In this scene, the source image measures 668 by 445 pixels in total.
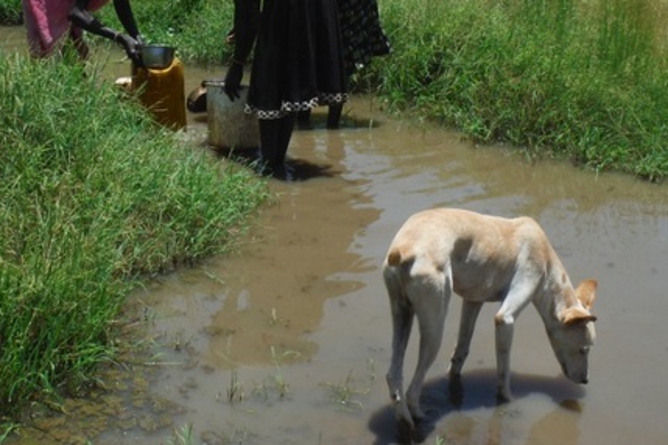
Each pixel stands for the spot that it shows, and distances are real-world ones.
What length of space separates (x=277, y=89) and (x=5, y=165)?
1.71m

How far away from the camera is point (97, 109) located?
5.36 meters

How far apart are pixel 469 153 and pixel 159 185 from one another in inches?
96.3

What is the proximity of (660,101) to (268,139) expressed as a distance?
101 inches

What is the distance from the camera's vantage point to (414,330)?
452 centimetres

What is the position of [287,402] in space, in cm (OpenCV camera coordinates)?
(-18, 67, 390)

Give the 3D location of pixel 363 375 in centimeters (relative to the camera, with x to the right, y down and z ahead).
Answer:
(11, 61, 413)

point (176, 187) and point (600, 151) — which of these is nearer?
point (176, 187)

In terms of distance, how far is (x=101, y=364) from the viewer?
155 inches

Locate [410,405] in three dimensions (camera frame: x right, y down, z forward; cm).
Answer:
(27, 65, 372)

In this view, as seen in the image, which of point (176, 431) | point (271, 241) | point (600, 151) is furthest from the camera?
point (600, 151)

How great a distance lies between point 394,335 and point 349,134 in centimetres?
357

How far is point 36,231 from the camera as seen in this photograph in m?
4.18

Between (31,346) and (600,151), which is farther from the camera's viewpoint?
(600,151)

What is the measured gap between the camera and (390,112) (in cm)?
733

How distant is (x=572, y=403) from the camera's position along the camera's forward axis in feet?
13.4

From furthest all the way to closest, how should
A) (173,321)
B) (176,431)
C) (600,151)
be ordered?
(600,151), (173,321), (176,431)

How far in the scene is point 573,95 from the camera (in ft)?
22.0

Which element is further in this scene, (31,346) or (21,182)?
(21,182)

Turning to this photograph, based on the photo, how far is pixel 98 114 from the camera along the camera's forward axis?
5.33 metres

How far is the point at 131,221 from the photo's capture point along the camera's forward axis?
15.5 ft

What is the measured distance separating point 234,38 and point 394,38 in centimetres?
187

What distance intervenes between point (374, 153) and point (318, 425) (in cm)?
313
